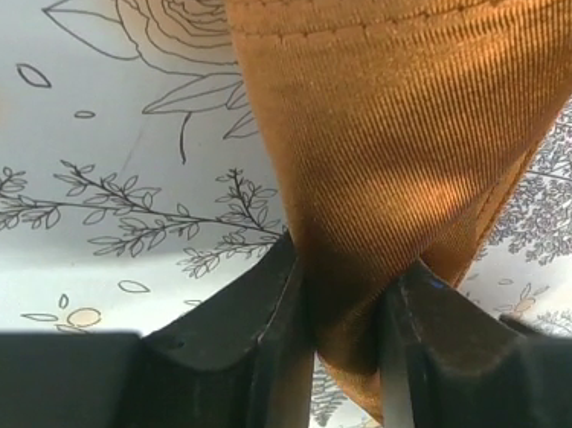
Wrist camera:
The z-distance from the camera to the point at (x=452, y=131) is 8.4 centimeters.
By my estimate, the point at (x=229, y=125) is 12.0 centimeters from the camera.
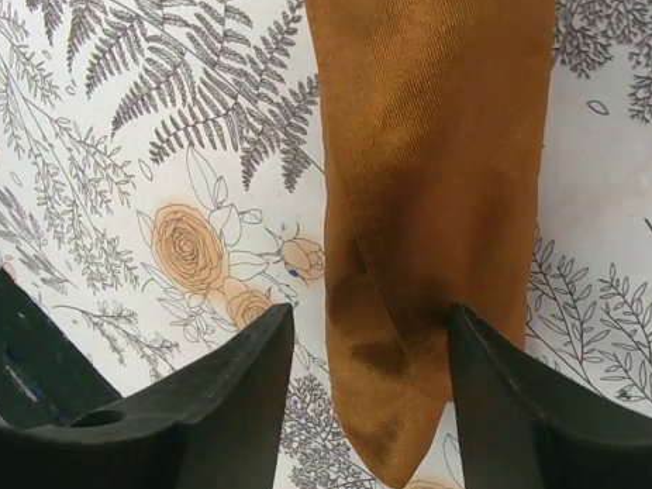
The z-distance from the camera to the point at (x=71, y=90) is 23.4 centimeters.
By my estimate, the point at (x=113, y=375) is 29.6 centimeters from the camera.
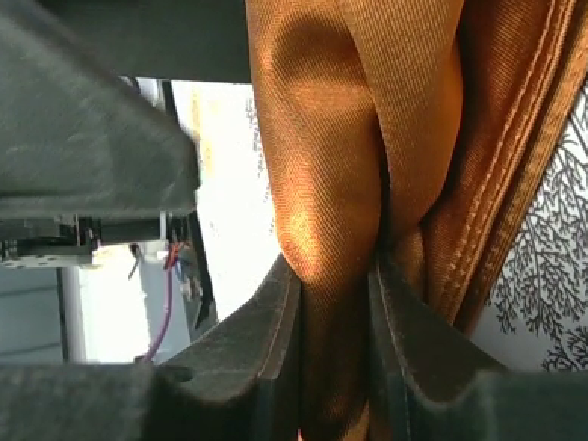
The z-distance from the camera to the point at (x=183, y=100) is 42.7 centimeters.
By my estimate, the point at (x=334, y=185) is 11.7 centimeters from the camera.
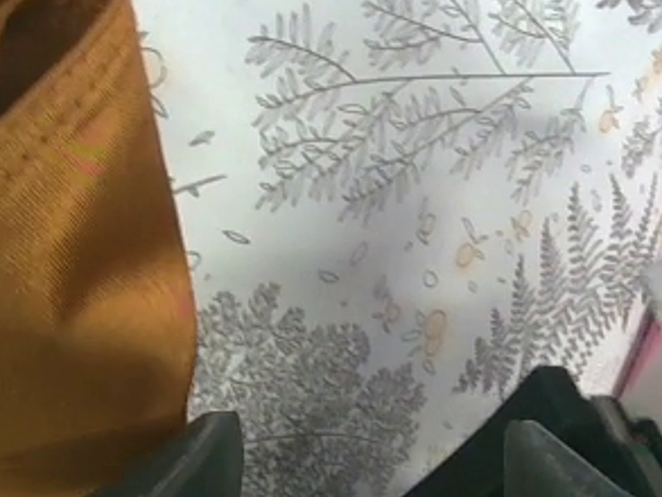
The z-distance from the camera to the point at (x=624, y=199) is 36.2 centimeters.
By my estimate, the point at (x=577, y=66) is 29.9 centimeters from the camera.
